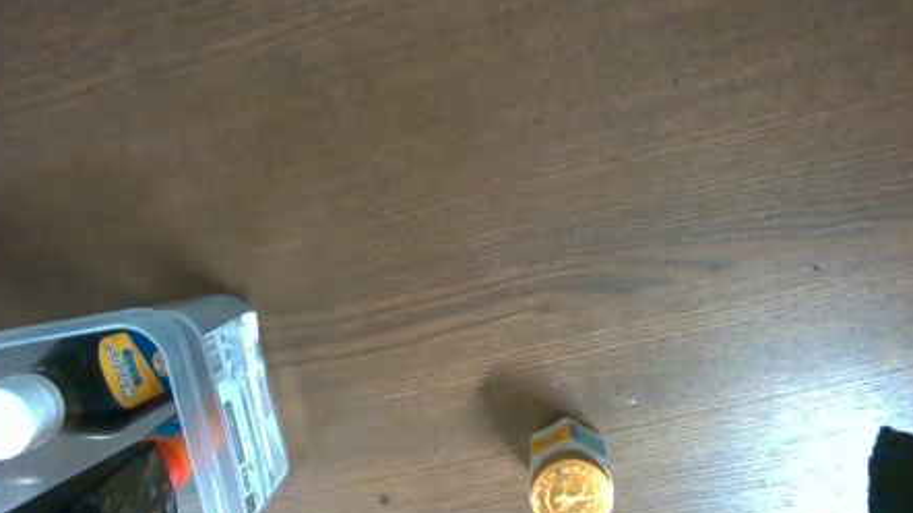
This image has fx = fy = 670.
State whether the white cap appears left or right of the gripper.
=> left
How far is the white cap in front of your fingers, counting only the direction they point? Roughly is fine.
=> 13cm
